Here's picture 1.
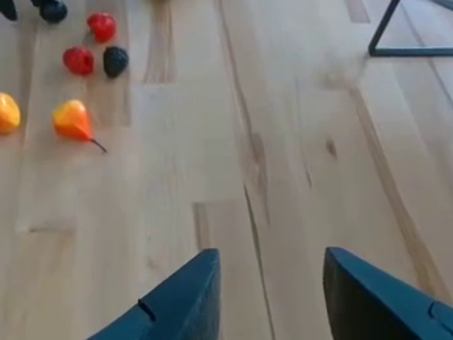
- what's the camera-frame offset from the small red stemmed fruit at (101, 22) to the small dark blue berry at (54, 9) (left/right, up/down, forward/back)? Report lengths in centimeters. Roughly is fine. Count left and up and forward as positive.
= (+5, +2, +1)
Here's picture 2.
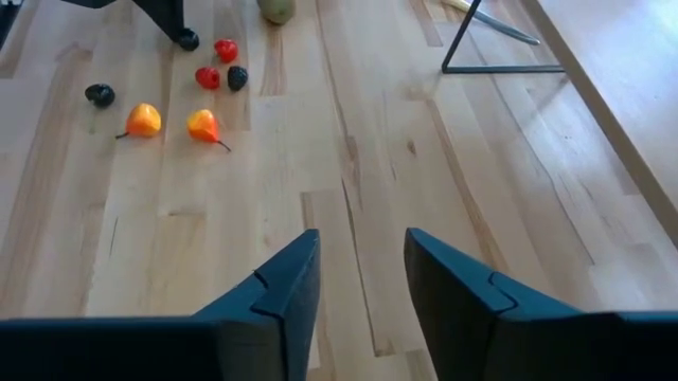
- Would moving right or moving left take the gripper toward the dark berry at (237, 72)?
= left
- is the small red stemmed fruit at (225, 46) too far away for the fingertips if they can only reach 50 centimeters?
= no
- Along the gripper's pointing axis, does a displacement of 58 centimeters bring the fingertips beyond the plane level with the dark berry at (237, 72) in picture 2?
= yes
